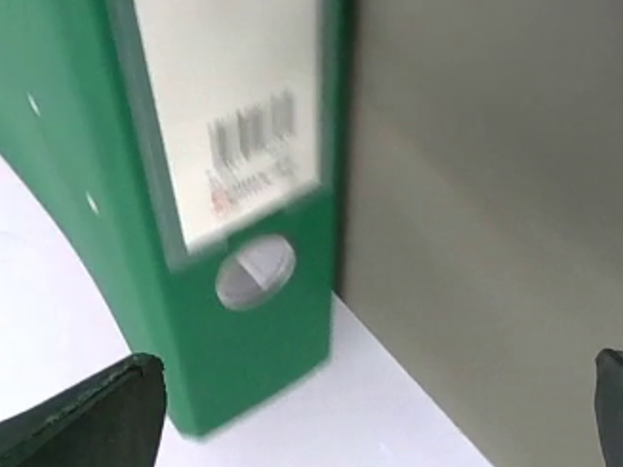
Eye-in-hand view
If I drew a straight line from the spot at 277,195 to the spot at 572,281, how long would it be, in mm?
=> 90 millimetres or so.
What's the z-distance of the spot at 427,96 from the camera, in mm?
=> 201 millimetres or so.
Depth estimate for the spot at 580,58, please. I need it in mm.
=> Maybe 154 millimetres.
Check whether the distance from the camera to the spot at 572,281 is below 290 millimetres. Write 1 for yes and 0 for no.
=> 1
The spot at 351,393 is it farther from camera than the spot at 162,60? Write 1 for yes and 0 for no.
=> 1
Would you say the spot at 277,195 or the spot at 473,42 is farther from the camera?
=> The spot at 277,195 is further away.
distance the spot at 351,393 and the spot at 580,58
I need it in mm.
=> Somewhere around 242 millimetres.
